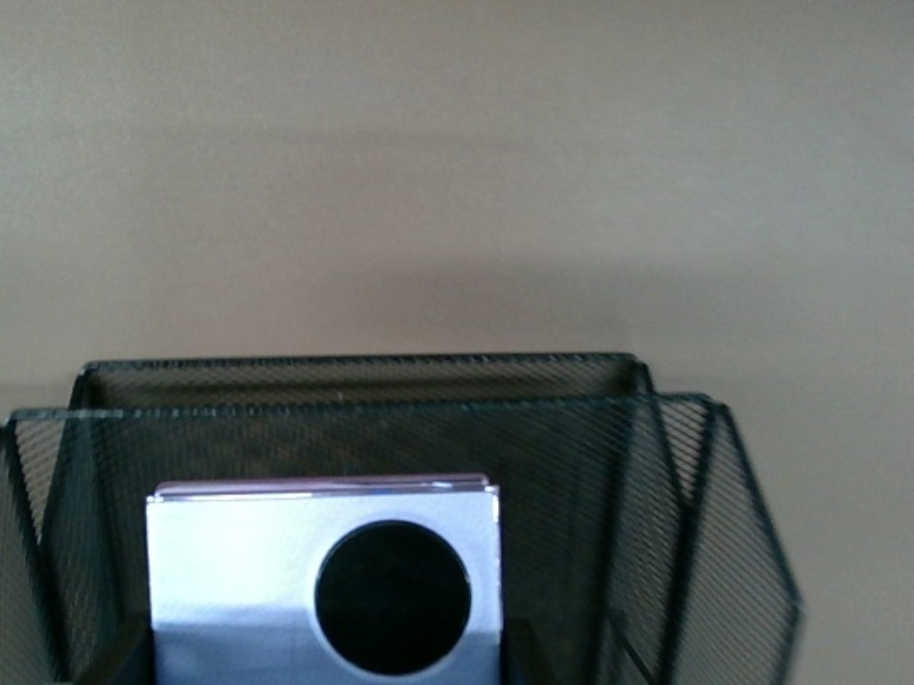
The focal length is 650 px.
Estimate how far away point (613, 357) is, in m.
0.290
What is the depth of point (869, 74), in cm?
26.8
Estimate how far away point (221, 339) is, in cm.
27.6
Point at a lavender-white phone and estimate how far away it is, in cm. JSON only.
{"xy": [325, 663], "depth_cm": 14.0}
